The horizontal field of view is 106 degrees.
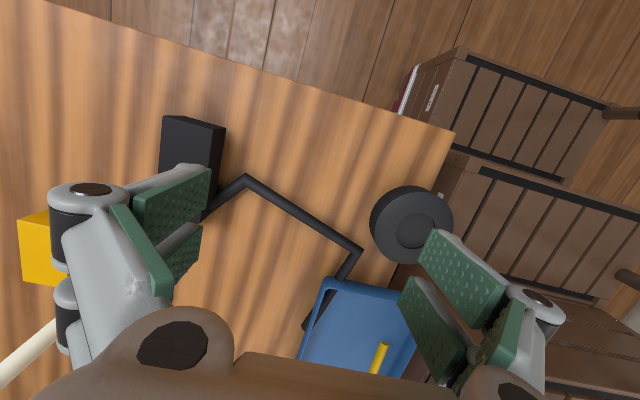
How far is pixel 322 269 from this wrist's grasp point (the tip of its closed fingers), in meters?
0.310

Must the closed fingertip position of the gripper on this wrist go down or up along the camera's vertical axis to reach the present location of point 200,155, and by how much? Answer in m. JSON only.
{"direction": "up", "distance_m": 0.078}

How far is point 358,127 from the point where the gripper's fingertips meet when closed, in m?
0.260

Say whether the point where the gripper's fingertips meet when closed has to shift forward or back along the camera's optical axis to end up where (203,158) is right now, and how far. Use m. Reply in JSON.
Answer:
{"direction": "forward", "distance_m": 0.176}

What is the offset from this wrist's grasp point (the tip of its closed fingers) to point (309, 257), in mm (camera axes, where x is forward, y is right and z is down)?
(285, -15, 75)

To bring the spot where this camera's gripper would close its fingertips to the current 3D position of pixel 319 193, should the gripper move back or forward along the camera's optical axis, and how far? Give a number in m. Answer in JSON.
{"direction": "forward", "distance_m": 0.249}

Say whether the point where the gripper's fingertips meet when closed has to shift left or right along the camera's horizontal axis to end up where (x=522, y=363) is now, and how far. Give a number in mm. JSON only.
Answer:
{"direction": "right", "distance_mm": 48}

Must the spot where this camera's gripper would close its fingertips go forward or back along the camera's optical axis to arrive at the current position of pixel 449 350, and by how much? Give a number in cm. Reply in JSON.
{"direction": "back", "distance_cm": 3.2}

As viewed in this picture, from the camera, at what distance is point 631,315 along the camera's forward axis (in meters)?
1.431

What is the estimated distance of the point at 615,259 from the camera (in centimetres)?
55.1

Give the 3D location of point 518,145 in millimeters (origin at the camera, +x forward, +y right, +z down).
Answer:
(691, 565, -155)

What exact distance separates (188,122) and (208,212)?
0.129 meters

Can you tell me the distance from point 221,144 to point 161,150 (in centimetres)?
7.1

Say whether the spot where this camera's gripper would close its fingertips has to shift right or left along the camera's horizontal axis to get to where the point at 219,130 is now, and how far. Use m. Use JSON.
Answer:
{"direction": "left", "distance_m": 0.127}

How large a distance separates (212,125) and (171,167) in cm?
7.5

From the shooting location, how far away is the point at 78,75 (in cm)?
31.3

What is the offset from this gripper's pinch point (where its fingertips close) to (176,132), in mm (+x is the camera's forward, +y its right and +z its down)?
(165, -170, -104)

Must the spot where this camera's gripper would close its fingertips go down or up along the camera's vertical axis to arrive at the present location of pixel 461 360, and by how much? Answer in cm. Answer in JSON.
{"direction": "down", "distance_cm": 4.0}

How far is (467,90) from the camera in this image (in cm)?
64.8

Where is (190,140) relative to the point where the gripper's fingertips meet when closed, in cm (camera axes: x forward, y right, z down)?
(16.9, -15.5, -9.5)
